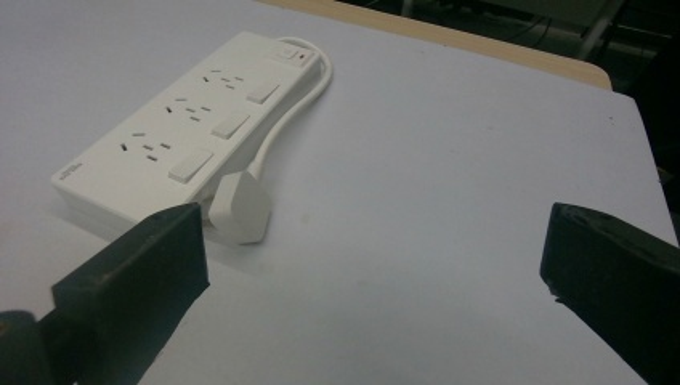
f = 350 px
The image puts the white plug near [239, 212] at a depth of 20.1 cm.
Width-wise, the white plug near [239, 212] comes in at 3.6 cm.
